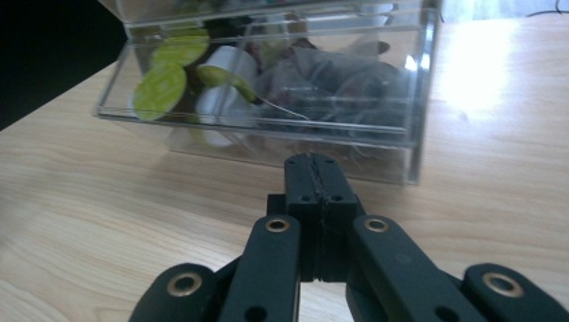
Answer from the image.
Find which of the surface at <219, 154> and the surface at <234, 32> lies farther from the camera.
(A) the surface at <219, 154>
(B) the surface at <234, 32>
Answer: (A)
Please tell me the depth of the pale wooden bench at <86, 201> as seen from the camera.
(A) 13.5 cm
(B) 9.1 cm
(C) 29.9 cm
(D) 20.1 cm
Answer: (C)
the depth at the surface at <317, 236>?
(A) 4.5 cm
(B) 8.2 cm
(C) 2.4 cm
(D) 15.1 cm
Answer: (B)
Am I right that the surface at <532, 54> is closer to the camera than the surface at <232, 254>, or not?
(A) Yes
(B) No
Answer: (B)
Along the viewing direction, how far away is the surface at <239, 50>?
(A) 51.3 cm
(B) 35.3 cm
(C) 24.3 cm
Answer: (C)
